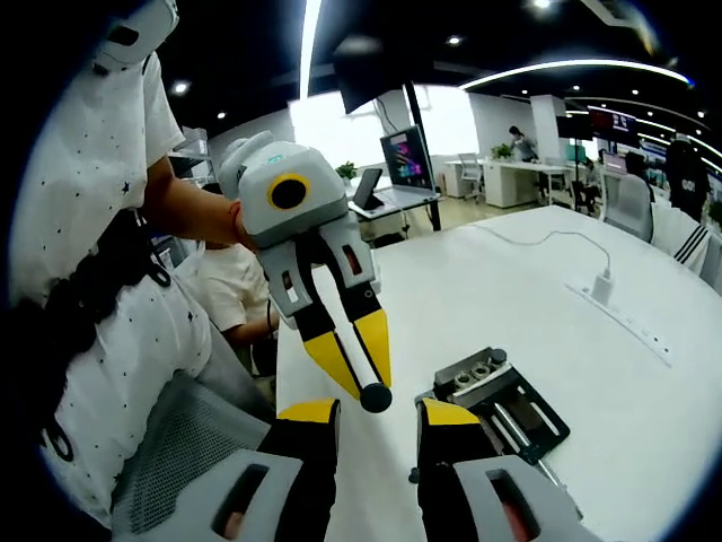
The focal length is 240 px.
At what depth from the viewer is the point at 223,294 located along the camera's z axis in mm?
724

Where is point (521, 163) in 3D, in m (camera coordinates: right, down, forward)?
(2.330, -1.927, 2.832)

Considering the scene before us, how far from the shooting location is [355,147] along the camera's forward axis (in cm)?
373.6

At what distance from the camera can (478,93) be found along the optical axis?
345.4 centimetres

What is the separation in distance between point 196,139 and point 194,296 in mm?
2326

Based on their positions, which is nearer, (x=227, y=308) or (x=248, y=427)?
(x=248, y=427)

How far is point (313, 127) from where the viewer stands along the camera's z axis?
3.40 metres

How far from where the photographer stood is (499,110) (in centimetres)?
365.4

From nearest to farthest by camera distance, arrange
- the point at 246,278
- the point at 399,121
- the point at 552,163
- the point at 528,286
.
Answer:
the point at 528,286 → the point at 246,278 → the point at 552,163 → the point at 399,121

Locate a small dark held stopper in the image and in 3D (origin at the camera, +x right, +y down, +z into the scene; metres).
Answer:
(376,396), at (0.002, 0.061, 0.123)

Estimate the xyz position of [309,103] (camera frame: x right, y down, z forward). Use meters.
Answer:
(-1.085, -3.201, 3.174)

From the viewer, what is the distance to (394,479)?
0.19m

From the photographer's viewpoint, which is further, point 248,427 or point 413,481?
point 248,427

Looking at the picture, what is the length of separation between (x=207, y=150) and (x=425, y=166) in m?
2.76

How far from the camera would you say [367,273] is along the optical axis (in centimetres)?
16.1

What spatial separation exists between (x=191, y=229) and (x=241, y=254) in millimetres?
656

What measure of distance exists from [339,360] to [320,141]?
4364mm

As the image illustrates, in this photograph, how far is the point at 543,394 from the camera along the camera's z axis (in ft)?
0.72
